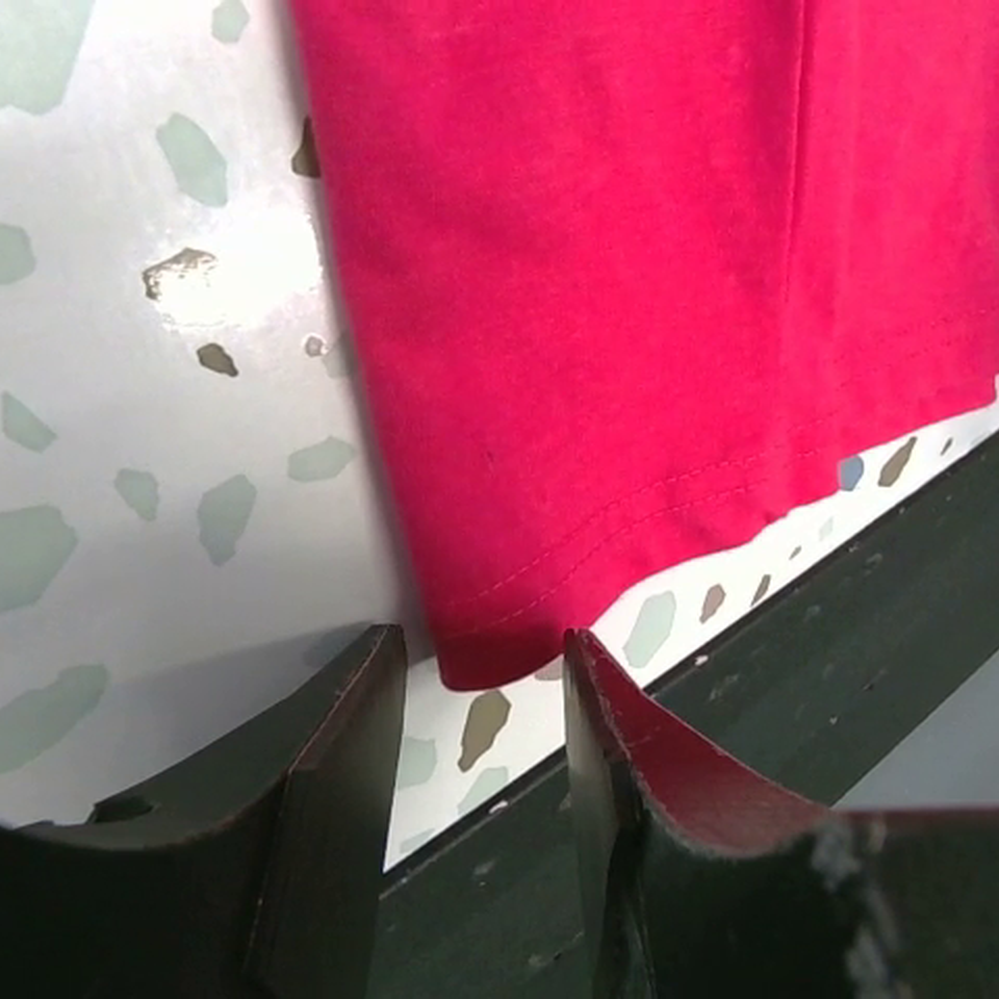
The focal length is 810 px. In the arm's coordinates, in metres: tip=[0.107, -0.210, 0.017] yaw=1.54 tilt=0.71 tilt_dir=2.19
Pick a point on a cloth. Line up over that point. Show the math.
Cloth: at (671, 254)
Where the gripper would land: (466, 628)
Gap right in the picture: about 0.047 m
Gap up in the picture: about 0.063 m
Picture right, in the arm's axes = (cos(yaw), sin(yaw)) = (cos(1.54), sin(1.54)) = (0.031, 1.000)
Picture up, in the arm's axes = (-sin(yaw), cos(yaw)) = (-1.000, 0.031)
Move = gap right * picture right + gap up * picture up = 0.047 * (0.031, 1.000) + 0.063 * (-1.000, 0.031) = (-0.062, 0.049) m
Goal = tip + move = (0.107, -0.210) + (-0.062, 0.049) = (0.045, -0.161) m
Distance to move = sqrt((-0.062)^2 + 0.049^2) = 0.079 m
Lined up before moving (within 0.02 m)? 0.079 >= 0.02, so no
